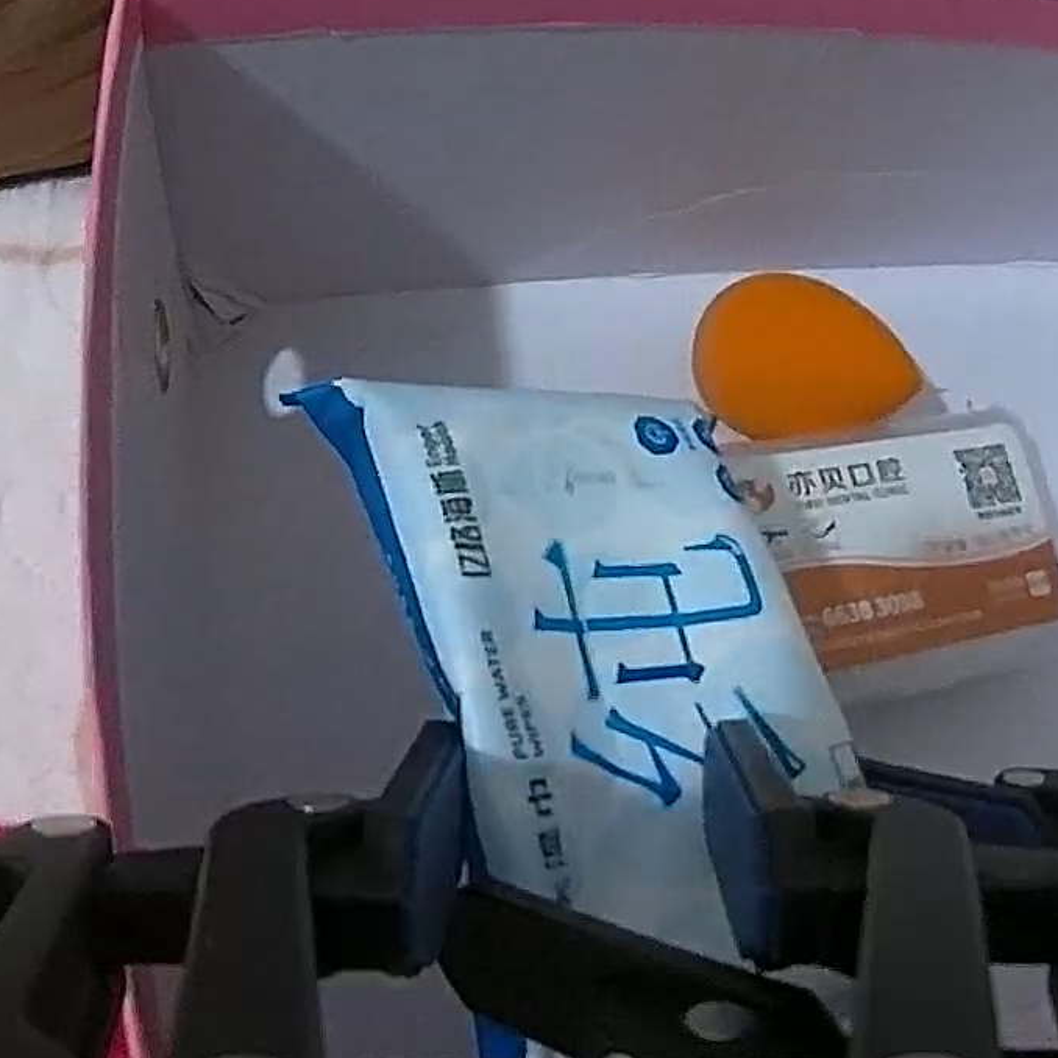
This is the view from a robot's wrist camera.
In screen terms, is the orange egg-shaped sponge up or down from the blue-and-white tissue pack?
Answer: up
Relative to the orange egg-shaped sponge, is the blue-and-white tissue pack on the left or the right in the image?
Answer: left
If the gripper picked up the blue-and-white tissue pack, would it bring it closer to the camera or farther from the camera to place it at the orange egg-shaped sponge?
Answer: farther
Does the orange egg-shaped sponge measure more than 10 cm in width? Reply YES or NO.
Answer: NO
